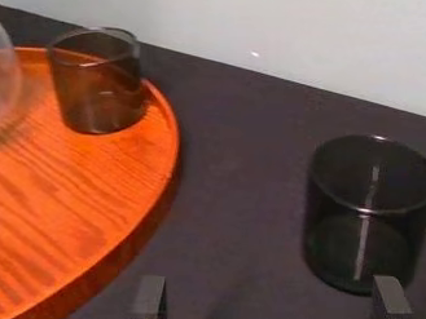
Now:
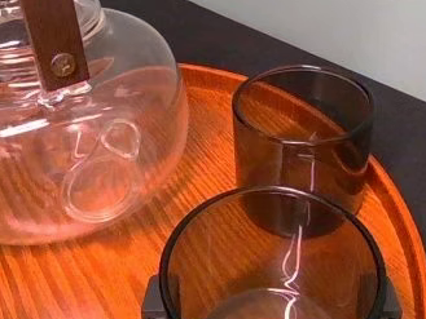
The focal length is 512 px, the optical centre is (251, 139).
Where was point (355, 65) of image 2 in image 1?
[150, 40]
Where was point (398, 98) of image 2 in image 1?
[179, 57]
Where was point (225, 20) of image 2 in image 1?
[50, 19]
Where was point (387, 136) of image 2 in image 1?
[169, 78]
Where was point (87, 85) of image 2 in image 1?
out of view
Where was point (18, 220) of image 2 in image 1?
out of view
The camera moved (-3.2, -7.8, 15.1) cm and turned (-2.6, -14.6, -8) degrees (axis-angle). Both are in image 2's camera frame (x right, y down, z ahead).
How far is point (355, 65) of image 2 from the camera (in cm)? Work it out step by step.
Same point in image 1: (150, 40)
Lens distortion: small
With the camera's turn undone = (150, 40) rotated by (2.6, 14.6, 8) degrees = (297, 13)
Shift in x = 297 - 355 = -58 px
Pixels from centre = 297 - 251 = 46 px
Depth = (focal length * move right - pixels from centre * move ahead) / shift = (512 * (-3.2) - 46 * 15.1) / (-58) = (-1638.4 - 694.6) / (-58) = -2333 / (-58) = 40.2 cm
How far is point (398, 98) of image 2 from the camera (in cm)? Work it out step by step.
Same point in image 1: (179, 57)
Lens distortion: small
With the camera's turn undone = (179, 57) rotated by (2.6, 14.6, 8) degrees = (324, 33)
Shift in x = 324 - 398 = -74 px
Pixels from centre = 324 - 251 = 73 px
Depth = (focal length * move right - pixels from centre * move ahead) / shift = (512 * (-3.2) - 73 * 15.1) / (-74) = (-1638.4 - 1102.3) / (-74) = -2740.7 / (-74) = 37.0 cm
